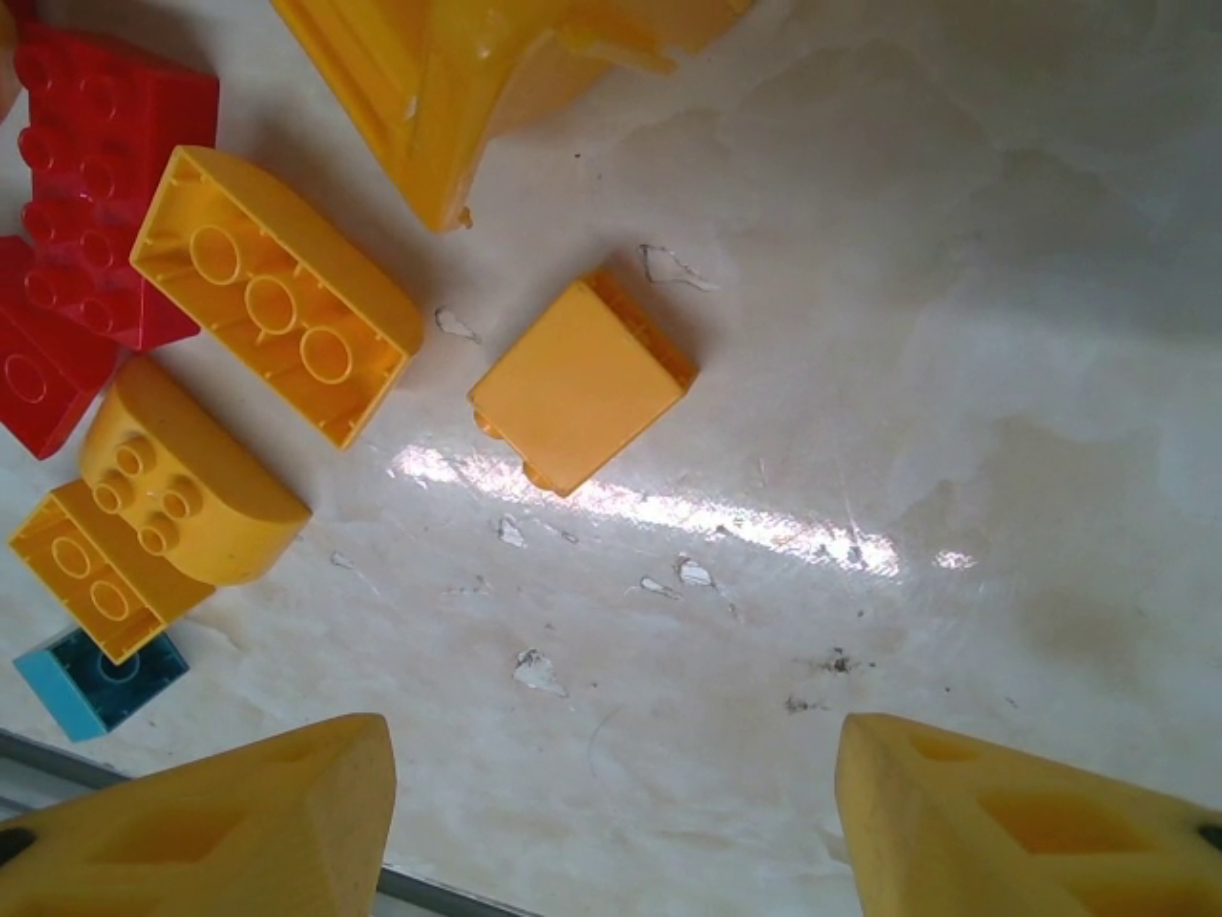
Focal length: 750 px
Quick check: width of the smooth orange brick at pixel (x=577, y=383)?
4.1cm
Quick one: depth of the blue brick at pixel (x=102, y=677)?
22.8cm
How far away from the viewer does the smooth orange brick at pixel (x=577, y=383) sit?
15.5cm
